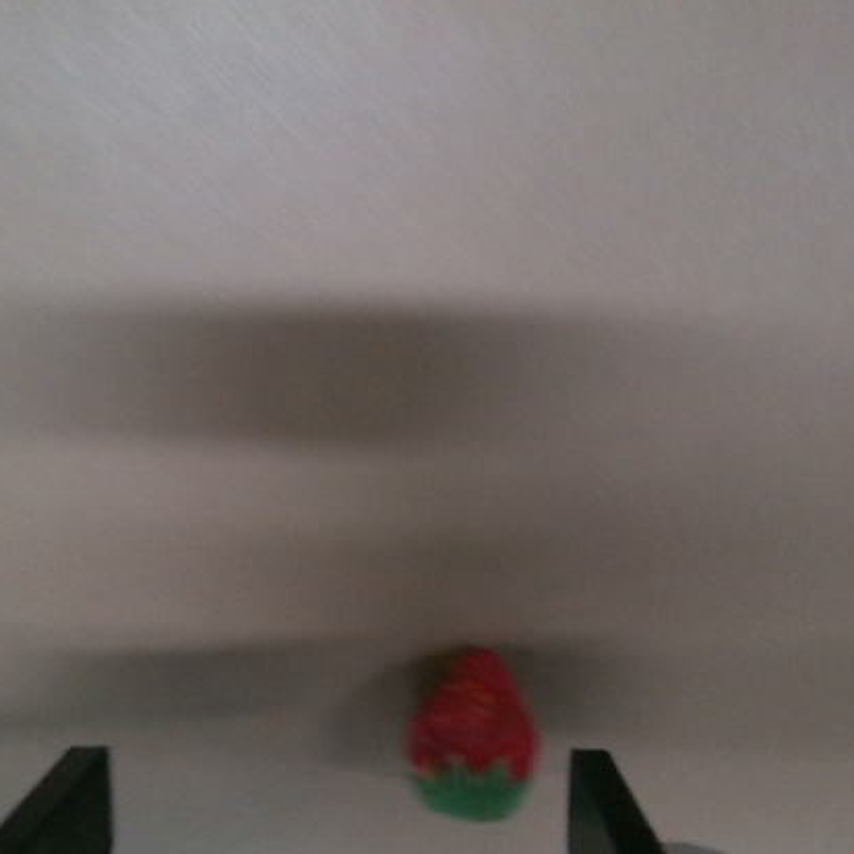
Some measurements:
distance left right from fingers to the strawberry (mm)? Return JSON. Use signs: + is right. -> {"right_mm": 29}
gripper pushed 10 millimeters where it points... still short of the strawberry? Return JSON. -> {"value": true}
